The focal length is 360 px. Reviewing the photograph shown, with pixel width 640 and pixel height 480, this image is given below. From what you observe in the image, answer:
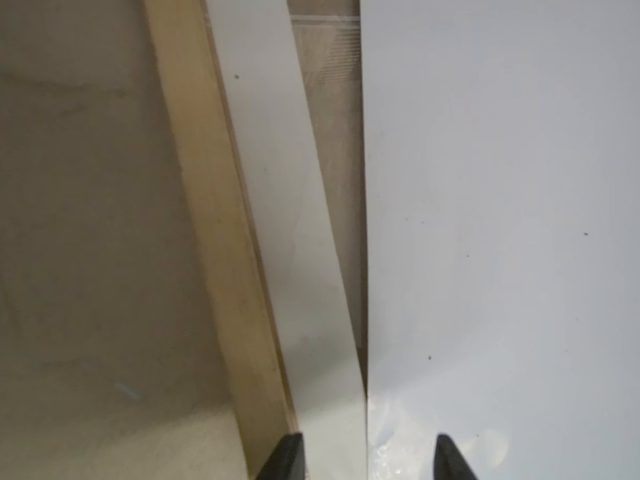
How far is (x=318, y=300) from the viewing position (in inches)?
5.11

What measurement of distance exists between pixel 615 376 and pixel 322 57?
0.583ft

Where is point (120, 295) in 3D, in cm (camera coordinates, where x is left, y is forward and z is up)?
(6.3, 12.4, -1.7)

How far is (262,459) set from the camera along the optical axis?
4.45 inches

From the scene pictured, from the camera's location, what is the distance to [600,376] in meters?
0.141

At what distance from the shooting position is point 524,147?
13.7 cm

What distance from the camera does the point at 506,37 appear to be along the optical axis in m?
0.137

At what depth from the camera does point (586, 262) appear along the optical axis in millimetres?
140

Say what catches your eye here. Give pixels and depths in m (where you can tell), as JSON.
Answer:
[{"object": "frame rail", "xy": [207, 166], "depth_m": 0.118}, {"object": "white mat", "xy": [273, 166]}]

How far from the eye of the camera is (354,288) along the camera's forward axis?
0.131 meters

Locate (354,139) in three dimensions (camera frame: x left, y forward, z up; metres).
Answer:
(-0.014, 0.131, 0.034)

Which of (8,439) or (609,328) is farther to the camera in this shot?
(609,328)

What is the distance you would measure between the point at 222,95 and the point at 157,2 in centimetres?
2.9

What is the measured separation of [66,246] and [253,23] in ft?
0.300

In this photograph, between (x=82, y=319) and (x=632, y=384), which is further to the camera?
(x=632, y=384)

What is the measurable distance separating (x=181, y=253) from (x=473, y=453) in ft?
0.437

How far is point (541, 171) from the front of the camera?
0.138m
